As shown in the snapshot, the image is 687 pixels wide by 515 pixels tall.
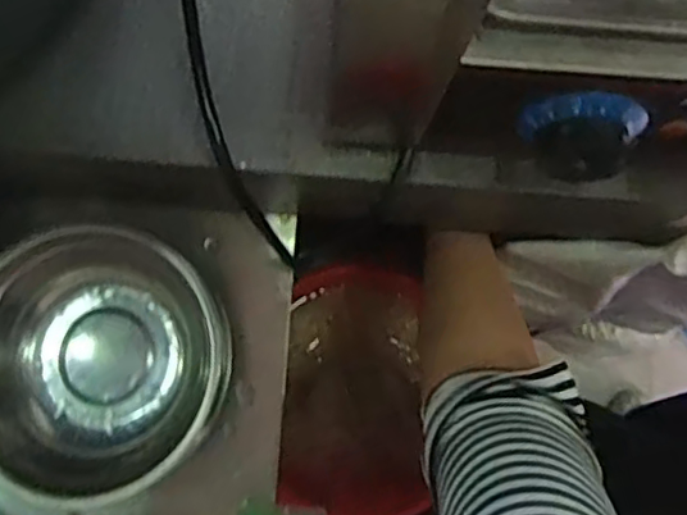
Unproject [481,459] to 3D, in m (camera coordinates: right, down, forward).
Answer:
(0.064, 0.093, 0.374)

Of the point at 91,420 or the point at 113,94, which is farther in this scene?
the point at 91,420

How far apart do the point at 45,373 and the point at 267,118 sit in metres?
0.222

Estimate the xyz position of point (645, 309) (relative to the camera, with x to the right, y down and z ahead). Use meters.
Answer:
(0.263, 0.042, 0.685)

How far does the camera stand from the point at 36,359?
1.608 feet

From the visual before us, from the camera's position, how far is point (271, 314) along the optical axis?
536 mm

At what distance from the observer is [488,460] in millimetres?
371

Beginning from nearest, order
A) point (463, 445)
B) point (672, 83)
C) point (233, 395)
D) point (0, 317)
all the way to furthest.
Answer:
point (672, 83)
point (463, 445)
point (0, 317)
point (233, 395)

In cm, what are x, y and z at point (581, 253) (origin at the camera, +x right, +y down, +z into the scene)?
(16.9, -0.6, 55.1)

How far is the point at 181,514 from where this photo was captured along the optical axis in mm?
503

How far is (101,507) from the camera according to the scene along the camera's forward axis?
52.2 centimetres

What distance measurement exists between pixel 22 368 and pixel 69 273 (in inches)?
2.62

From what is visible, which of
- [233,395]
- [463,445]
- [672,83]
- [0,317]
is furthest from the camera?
[233,395]

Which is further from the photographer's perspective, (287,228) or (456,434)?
(287,228)

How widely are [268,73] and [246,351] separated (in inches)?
8.20

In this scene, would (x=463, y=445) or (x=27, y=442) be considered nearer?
(x=463, y=445)

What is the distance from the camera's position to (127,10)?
1.395 feet

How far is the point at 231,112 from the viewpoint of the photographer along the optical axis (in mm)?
418

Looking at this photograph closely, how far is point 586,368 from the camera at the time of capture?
1.249 meters

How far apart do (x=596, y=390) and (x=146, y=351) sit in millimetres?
924

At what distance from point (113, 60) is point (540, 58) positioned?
0.785 ft

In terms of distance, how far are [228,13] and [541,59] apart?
7.60 inches

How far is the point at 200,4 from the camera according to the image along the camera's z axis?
1.394ft
